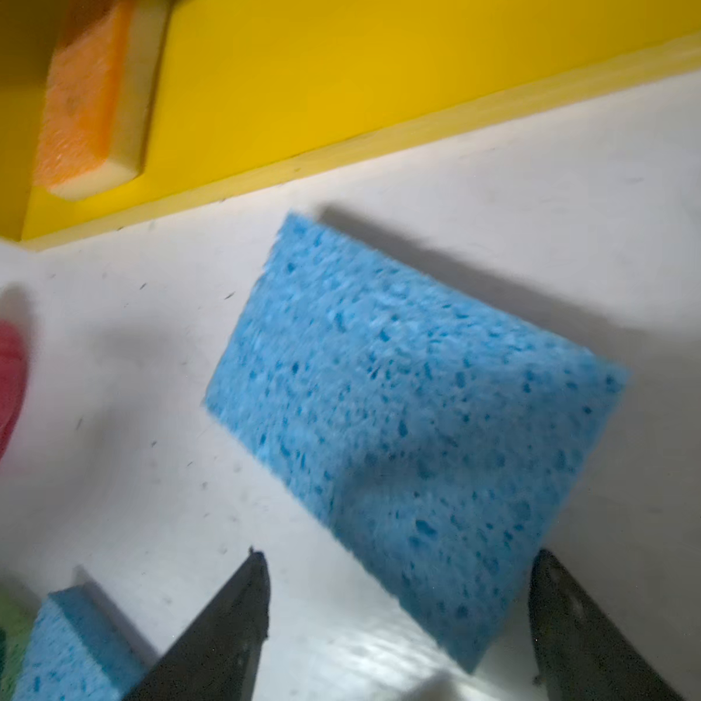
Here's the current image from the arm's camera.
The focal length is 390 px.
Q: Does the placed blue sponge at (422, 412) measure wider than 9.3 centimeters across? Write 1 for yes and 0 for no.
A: 0
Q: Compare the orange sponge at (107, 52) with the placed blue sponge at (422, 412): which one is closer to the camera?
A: The placed blue sponge is in front.
